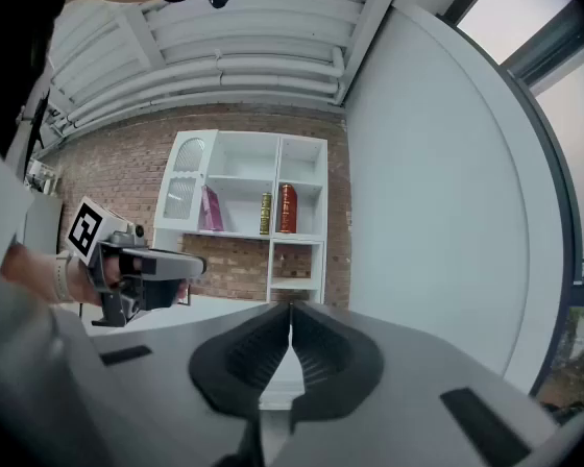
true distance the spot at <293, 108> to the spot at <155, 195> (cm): 145.9
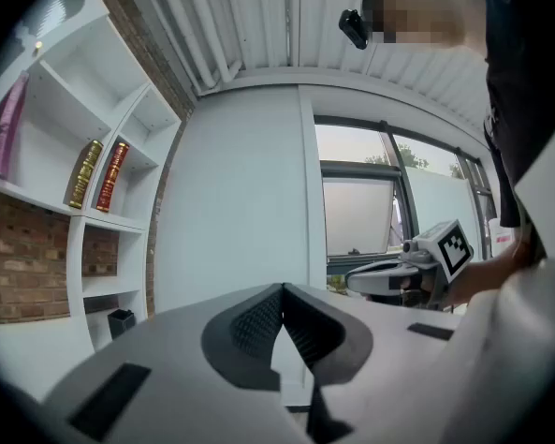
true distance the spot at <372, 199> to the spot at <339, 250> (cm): 54.3
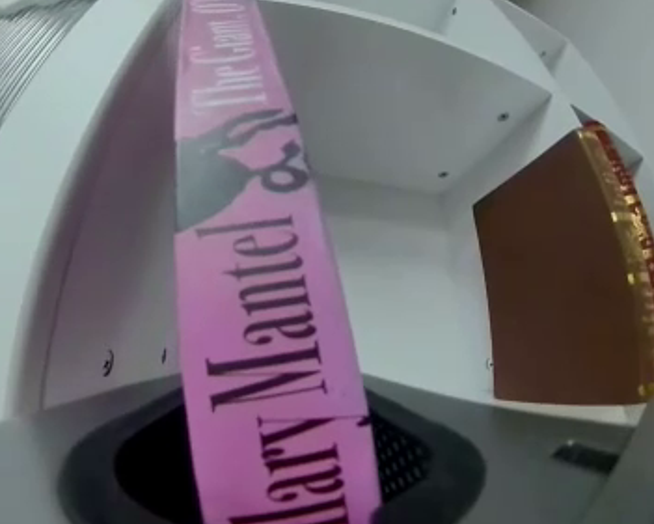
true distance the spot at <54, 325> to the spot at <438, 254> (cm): 45.8
